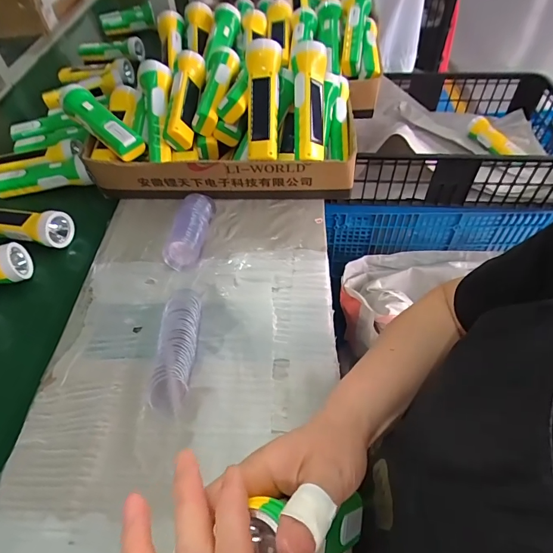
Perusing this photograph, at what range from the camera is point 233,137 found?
575 mm

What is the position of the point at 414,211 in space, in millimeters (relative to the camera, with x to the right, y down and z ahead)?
(320, -150, 876)

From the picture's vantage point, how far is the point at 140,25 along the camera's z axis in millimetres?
1039

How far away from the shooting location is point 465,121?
3.391 feet

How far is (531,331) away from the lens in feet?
0.738

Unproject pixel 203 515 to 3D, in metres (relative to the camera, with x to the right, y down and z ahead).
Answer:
(-0.037, 0.120, 0.190)

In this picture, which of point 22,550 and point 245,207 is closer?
point 22,550

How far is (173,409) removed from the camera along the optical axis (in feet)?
1.322

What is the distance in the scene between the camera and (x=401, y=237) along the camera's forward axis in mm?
961

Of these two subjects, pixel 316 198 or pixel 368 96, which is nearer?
pixel 316 198

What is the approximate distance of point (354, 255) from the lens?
40.36 inches

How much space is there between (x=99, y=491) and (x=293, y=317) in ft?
0.880

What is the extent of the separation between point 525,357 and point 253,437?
26.3 cm

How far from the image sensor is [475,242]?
95.5 centimetres

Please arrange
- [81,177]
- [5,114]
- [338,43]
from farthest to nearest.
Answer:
[5,114]
[338,43]
[81,177]

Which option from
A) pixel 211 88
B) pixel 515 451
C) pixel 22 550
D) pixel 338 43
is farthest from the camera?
pixel 338 43

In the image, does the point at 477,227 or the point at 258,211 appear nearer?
the point at 258,211

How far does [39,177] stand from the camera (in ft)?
2.078

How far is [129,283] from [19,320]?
6.77 inches

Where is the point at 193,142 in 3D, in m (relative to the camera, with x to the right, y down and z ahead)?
(-0.127, -0.206, 0.580)

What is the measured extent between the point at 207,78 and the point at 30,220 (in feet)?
1.142

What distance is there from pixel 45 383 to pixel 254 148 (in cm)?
39.5

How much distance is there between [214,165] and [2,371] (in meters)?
0.397
